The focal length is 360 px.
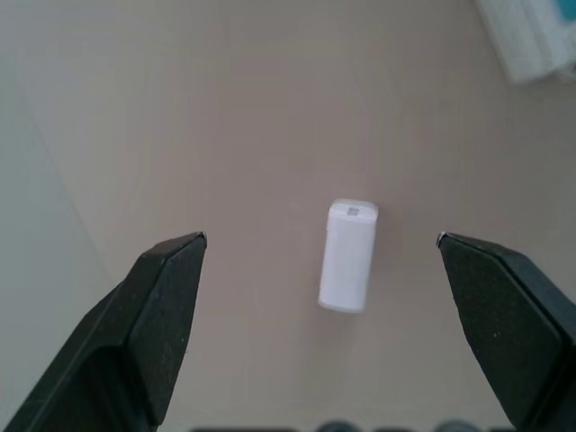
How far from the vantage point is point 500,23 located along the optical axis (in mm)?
155

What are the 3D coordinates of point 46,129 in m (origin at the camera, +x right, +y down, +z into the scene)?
(-0.153, -0.057, 0.223)

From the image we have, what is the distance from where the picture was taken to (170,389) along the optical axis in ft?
0.241

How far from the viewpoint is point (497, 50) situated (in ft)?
0.524

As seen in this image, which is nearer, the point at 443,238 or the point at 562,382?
the point at 562,382

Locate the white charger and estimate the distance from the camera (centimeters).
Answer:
(349, 256), 15.8 centimeters

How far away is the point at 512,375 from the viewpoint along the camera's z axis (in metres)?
0.070

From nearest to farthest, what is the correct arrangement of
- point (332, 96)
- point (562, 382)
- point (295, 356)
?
point (562, 382) → point (332, 96) → point (295, 356)

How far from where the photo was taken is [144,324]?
0.062 meters

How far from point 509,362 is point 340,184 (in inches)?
5.03

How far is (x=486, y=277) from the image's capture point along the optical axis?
0.078 meters

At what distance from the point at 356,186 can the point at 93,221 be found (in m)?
0.170

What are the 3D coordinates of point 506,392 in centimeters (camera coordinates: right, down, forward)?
(4.5, 3.6, 7.2)

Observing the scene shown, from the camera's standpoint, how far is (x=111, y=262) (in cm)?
23.3

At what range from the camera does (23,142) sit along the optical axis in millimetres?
229

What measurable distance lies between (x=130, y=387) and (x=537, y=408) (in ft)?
0.242

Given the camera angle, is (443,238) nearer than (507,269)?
No

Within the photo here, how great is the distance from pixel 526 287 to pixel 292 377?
179 millimetres
